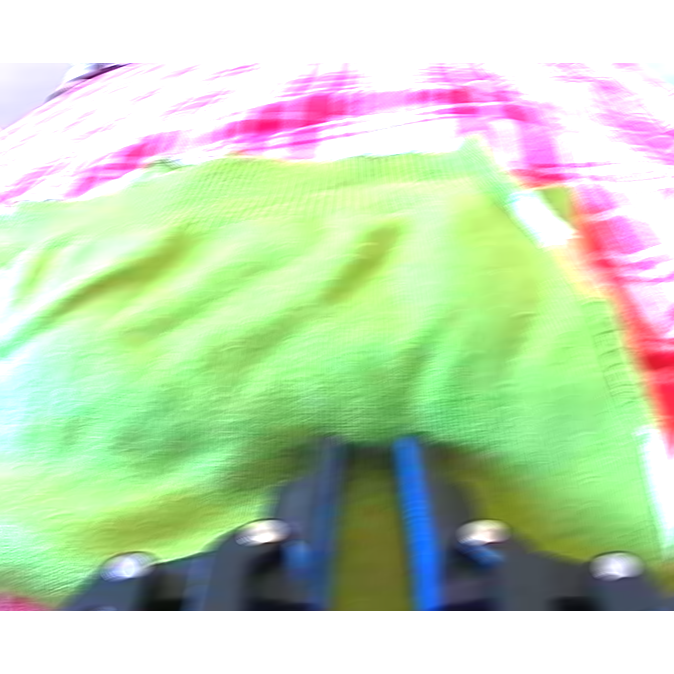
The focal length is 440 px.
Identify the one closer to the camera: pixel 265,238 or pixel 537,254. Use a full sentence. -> Of the two, pixel 265,238 and pixel 537,254, the one nearest the camera is pixel 537,254.
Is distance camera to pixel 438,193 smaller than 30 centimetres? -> Yep
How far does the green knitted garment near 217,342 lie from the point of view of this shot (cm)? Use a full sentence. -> Seen from the camera, the green knitted garment near 217,342 lies at a depth of 14.4 centimetres.
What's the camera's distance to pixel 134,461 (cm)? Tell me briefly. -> Measured from the camera, pixel 134,461 is 12.1 centimetres away.
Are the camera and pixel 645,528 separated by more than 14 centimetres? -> Nope
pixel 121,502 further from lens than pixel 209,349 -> Nope
